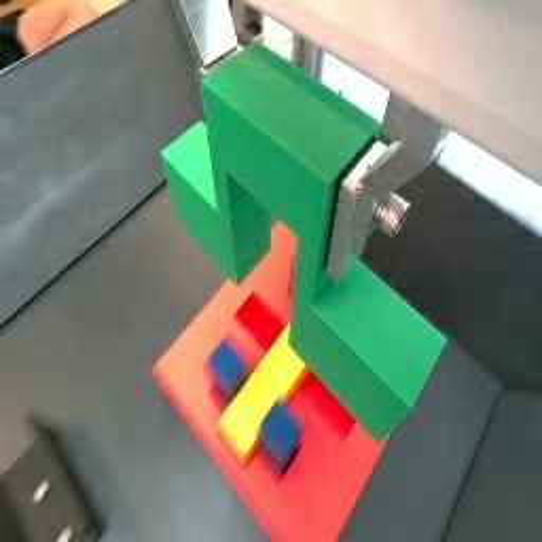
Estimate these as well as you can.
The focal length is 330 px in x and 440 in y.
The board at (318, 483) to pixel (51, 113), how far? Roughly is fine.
519 millimeters.
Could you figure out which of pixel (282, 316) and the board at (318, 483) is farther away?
Pixel (282, 316).
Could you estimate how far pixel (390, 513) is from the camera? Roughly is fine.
361 millimeters.
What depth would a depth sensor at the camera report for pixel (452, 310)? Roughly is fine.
425 millimeters.
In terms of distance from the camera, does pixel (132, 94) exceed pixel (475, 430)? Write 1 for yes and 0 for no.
1
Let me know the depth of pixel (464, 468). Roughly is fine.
380 millimeters.
